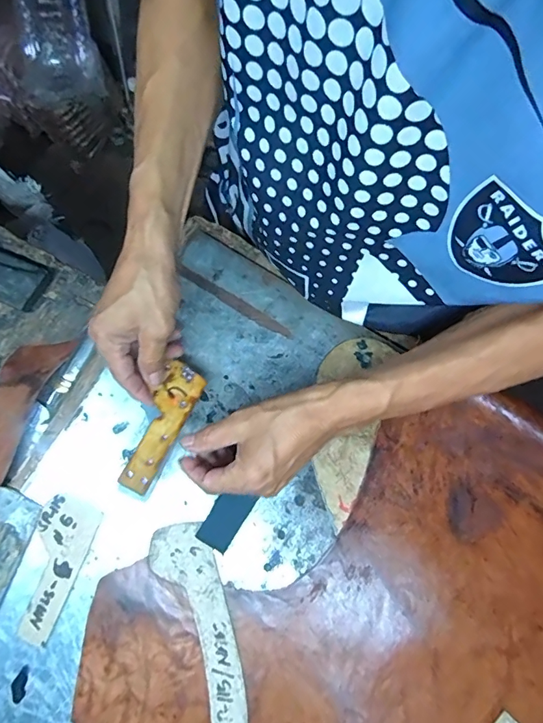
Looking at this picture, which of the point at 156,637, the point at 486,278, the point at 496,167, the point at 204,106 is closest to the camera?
the point at 496,167

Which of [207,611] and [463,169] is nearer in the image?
[463,169]

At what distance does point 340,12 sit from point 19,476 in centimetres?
44.2

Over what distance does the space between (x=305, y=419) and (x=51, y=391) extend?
274 millimetres

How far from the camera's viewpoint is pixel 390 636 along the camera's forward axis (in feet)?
1.296

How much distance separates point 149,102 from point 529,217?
0.279 metres

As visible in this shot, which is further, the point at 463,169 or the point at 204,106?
the point at 204,106

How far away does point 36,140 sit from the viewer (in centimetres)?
143.9

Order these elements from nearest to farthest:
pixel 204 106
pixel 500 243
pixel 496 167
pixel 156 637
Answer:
pixel 496 167
pixel 500 243
pixel 204 106
pixel 156 637

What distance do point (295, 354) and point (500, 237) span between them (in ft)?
0.782

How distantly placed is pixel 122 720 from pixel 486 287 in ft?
1.495

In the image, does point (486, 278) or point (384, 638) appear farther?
point (384, 638)

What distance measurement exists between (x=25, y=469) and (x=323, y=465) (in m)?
0.289

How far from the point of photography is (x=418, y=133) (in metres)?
0.225

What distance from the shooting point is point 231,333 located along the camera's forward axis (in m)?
0.446

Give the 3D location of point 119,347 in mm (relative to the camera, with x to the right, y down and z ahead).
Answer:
(-123, -11, 351)

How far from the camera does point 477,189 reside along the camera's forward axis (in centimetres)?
23.3

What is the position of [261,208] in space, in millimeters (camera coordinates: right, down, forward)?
(-8, -125, 353)

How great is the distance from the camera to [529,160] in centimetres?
20.0

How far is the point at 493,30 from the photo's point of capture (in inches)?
6.58

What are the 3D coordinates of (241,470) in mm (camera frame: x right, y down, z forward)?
(-23, 84, 332)

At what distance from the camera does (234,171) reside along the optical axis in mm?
435

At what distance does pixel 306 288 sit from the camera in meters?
0.402
